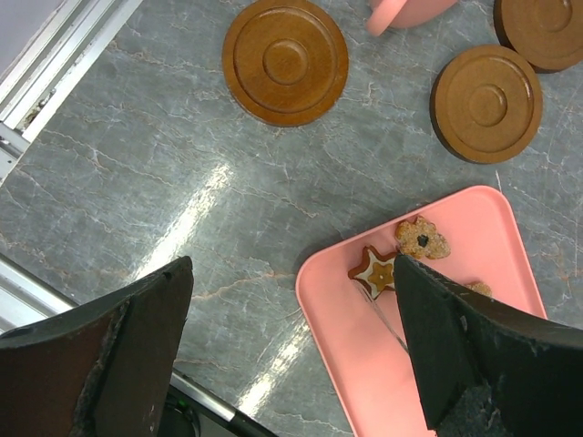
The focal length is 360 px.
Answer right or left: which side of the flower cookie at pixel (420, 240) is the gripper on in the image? Left
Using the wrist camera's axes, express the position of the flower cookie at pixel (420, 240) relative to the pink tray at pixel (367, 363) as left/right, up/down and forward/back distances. Right 0.047 meters / up 0.119 meters / back 0.011 meters
